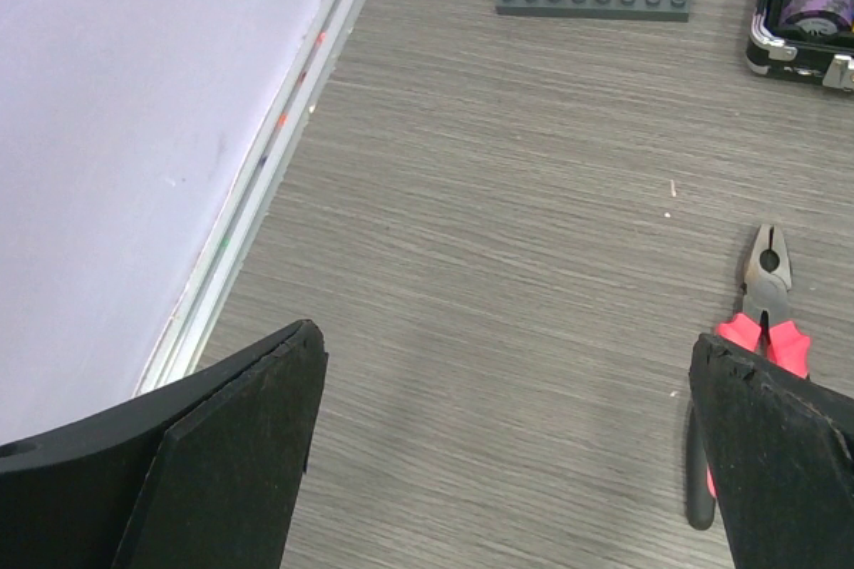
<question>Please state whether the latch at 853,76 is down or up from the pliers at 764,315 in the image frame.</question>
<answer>Up.</answer>
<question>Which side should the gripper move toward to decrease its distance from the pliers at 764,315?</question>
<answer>Right.</answer>
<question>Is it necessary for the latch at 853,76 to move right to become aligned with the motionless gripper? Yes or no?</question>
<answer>No.</answer>
